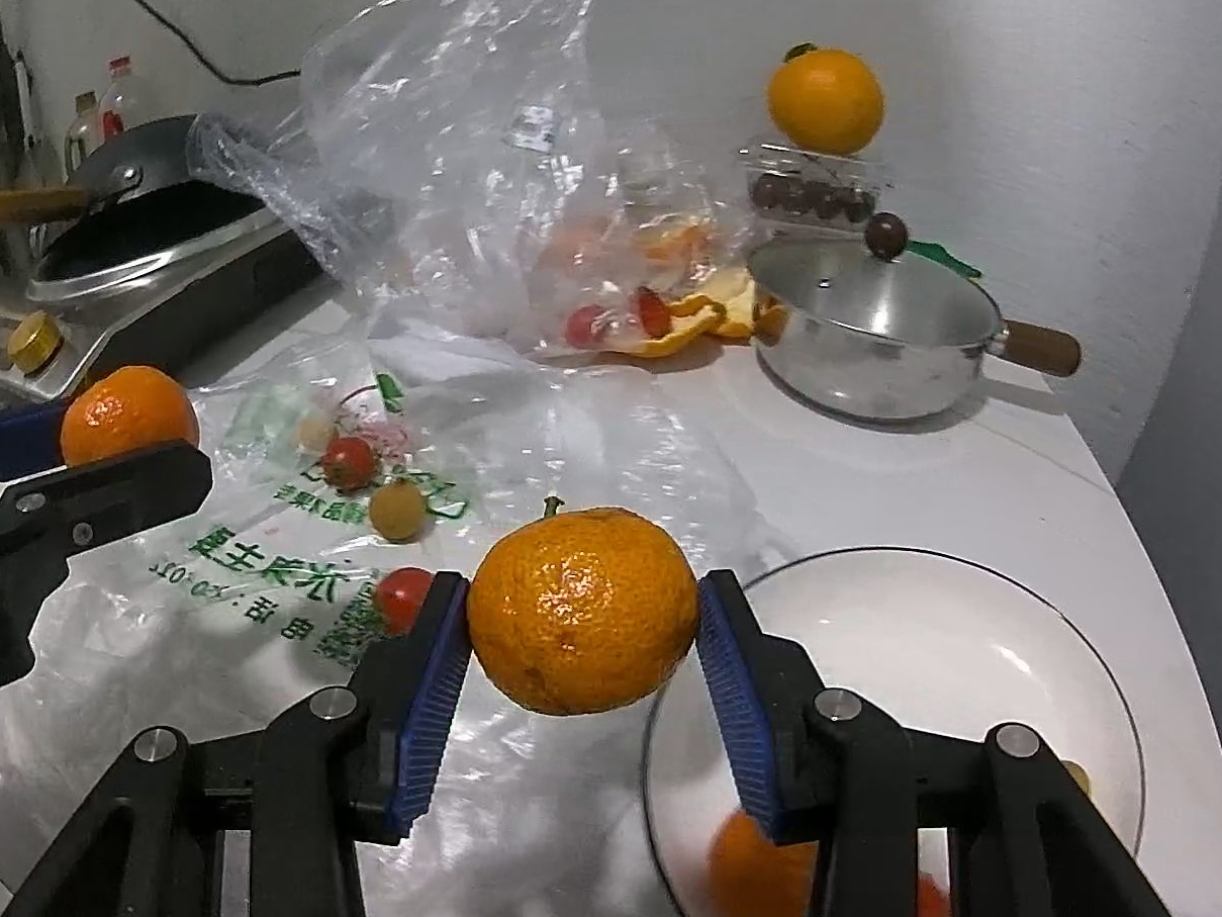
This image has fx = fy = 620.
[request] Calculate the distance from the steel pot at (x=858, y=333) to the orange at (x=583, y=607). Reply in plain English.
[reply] The Euclidean distance from the steel pot at (x=858, y=333) to the orange at (x=583, y=607) measures 26.0 cm.
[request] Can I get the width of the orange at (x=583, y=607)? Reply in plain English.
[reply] The true width of the orange at (x=583, y=607) is 4.2 cm.
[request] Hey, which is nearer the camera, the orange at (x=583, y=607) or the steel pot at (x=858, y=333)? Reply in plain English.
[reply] Of the two, the orange at (x=583, y=607) and the steel pot at (x=858, y=333), the one nearest the camera is the orange.
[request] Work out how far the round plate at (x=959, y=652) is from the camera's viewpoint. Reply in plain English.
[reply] The distance from the camera to the round plate at (x=959, y=652) is 19.4 cm.
